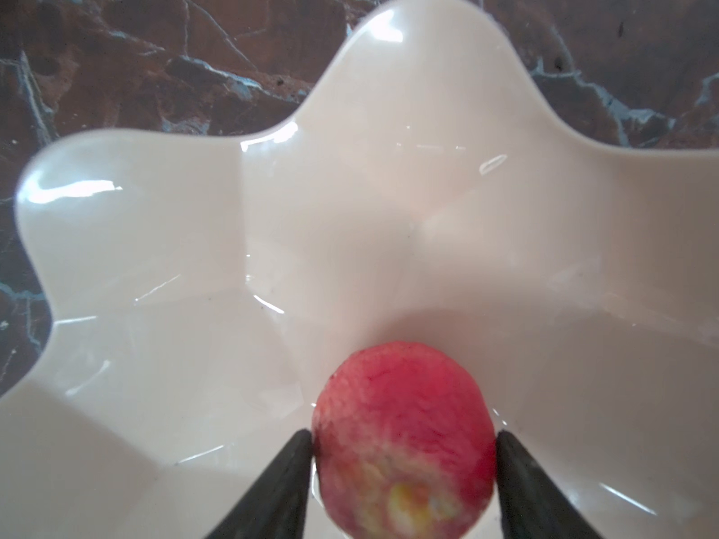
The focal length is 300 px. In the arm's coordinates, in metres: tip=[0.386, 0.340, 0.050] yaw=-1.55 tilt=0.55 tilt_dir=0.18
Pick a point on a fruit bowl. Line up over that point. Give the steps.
Fruit bowl: pixel (627, 287)
Where the gripper would land: (396, 444)
Offset right in the picture ≈ 0.071 m
Offset up in the picture ≈ 0.046 m
Picture right, in the arm's axes = (cos(yaw), sin(yaw)) = (cos(-1.55), sin(-1.55)) = (0.021, -1.000)
Picture up, in the arm's axes = (-sin(yaw), cos(yaw)) = (1.000, 0.021)
Move = offset right · picture right + offset up · picture up = 0.071 · (0.021, -1.000) + 0.046 · (1.000, 0.021) = (0.047, -0.070) m
New position = tip + move = (0.386, 0.340) + (0.047, -0.070) = (0.433, 0.270) m
Distance to move = √(0.047² + (-0.070)²) = 0.084 m
Already lined up (within 0.02 m)? 0.084 ≥ 0.02, so no
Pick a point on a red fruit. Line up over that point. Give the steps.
Red fruit: pixel (402, 429)
Where the gripper would land: (396, 444)
Offset right in the picture ≈ 0.003 m
Offset up in the picture ≈ 0.011 m
Picture right, in the arm's axes = (cos(yaw), sin(yaw)) = (cos(-1.55), sin(-1.55)) = (0.021, -1.000)
Picture up, in the arm's axes = (-sin(yaw), cos(yaw)) = (1.000, 0.021)
Move = offset right · picture right + offset up · picture up = 0.003 · (0.021, -1.000) + 0.011 · (1.000, 0.021) = (0.011, -0.003) m
New position = tip + move = (0.386, 0.340) + (0.011, -0.003) = (0.397, 0.337) m
Distance to move = √(0.011² + (-0.003)²) = 0.011 m
Already lined up (within 0.02 m)? 0.011 < 0.02, so yes
